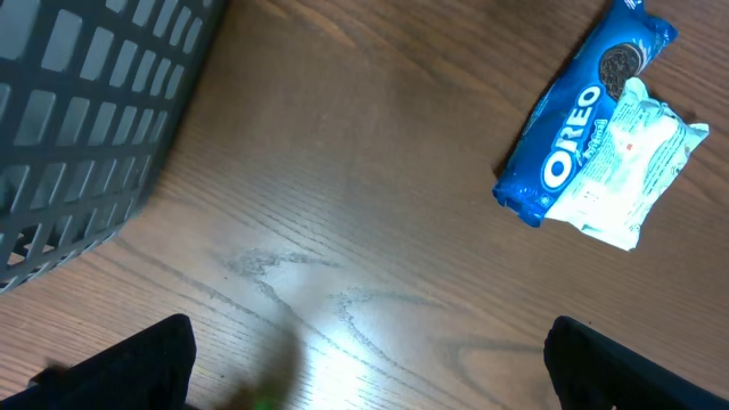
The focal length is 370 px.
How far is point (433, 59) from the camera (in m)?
0.316
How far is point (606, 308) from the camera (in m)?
0.346
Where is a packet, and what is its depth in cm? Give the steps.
Location: (565, 126)
Edges: (551, 87), (606, 127)
Size in the image = sqrt((606 - 551)^2 + (127 - 87)^2) = 68 px
Actual size ≈ 5.3 cm
Depth = focal length * actual size / size in the image = 370 * 5.3 / 68 = 28.8 cm
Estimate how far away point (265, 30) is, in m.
0.313
